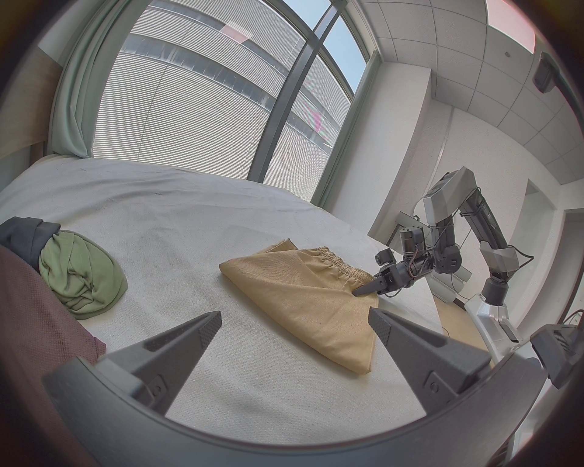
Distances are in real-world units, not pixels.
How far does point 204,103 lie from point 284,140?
80.2 centimetres

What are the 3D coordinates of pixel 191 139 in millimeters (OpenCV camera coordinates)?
(-698, -658, 885)

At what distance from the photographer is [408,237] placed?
29.4 cm

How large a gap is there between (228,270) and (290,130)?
1.591m

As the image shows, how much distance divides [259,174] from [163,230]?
1252mm

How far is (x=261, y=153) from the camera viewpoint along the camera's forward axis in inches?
52.81

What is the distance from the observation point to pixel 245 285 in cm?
20.6

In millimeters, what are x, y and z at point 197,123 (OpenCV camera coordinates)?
(-650, -762, 853)

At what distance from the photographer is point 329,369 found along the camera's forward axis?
15.5 cm

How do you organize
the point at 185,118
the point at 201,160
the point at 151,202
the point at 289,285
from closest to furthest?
1. the point at 289,285
2. the point at 151,202
3. the point at 185,118
4. the point at 201,160

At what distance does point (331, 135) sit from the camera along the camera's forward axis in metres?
1.797

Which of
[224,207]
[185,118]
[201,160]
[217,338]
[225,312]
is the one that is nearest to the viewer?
[217,338]

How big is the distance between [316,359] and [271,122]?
160.2cm

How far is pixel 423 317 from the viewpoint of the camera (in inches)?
13.03

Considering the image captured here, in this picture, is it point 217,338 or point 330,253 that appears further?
point 330,253

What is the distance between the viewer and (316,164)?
1894 millimetres

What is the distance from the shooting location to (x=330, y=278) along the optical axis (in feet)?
1.034

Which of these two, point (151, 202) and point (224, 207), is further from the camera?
point (224, 207)

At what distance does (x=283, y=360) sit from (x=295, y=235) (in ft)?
1.299

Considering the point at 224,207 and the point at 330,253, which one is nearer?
the point at 330,253

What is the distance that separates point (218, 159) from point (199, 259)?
117.8cm

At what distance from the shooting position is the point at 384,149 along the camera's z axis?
1.657 m

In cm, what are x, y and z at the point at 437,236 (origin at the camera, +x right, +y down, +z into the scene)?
(31.7, 0.5, 26.6)
